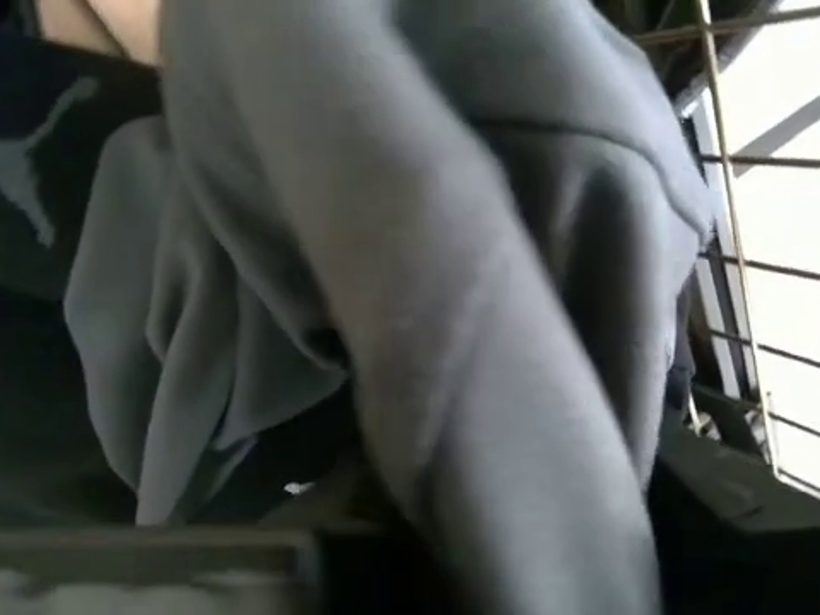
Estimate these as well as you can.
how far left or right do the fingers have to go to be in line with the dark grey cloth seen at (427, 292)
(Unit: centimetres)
1.6cm to the left

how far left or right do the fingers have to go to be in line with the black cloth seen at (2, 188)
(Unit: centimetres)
11.9cm to the left

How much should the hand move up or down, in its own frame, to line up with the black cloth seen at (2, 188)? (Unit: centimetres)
3.7cm up

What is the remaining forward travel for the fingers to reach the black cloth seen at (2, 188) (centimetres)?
3.1cm

